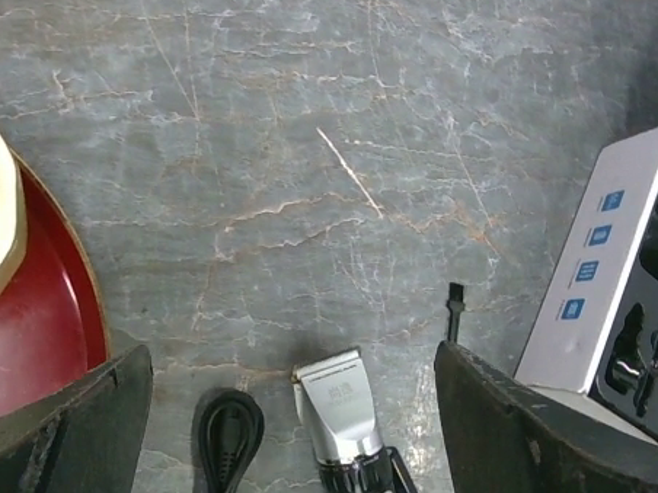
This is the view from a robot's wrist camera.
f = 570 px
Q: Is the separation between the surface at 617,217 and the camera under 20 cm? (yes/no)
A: no
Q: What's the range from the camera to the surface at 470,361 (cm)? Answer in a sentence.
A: The surface at 470,361 appears at a camera distance of 12.8 cm.
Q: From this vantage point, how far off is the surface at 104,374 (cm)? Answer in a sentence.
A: Seen from the camera, the surface at 104,374 lies at a depth of 11.6 cm.
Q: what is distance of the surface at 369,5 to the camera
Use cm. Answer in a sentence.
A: The range from the camera to the surface at 369,5 is 38.6 cm.
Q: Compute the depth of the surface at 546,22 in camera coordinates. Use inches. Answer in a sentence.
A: The surface at 546,22 is at a depth of 17.9 in.
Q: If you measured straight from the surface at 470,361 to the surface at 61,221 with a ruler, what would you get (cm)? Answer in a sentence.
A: The distance of the surface at 470,361 from the surface at 61,221 is about 21.2 cm.
